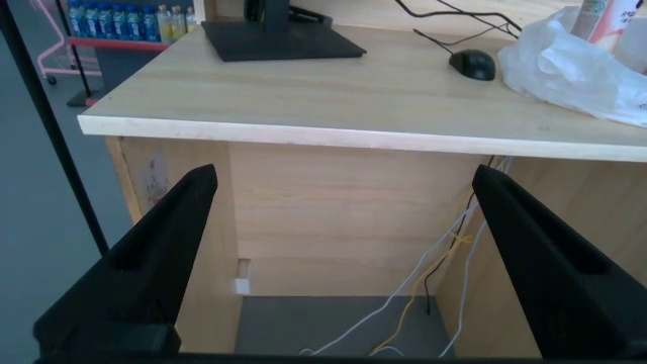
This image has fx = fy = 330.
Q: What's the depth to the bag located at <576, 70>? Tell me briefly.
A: Somewhere near 14.2 inches.
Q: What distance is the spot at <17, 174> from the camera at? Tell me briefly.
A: 60.4 inches, roughly.
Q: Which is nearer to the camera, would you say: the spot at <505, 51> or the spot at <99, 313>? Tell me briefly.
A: It's the spot at <99, 313>.
